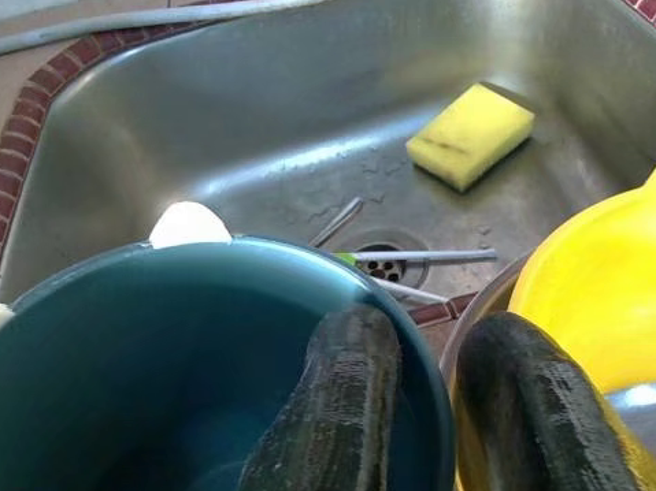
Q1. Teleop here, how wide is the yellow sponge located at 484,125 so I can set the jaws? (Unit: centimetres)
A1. 9.7 centimetres.

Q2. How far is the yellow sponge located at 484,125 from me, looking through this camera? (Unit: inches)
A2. 18.9 inches.

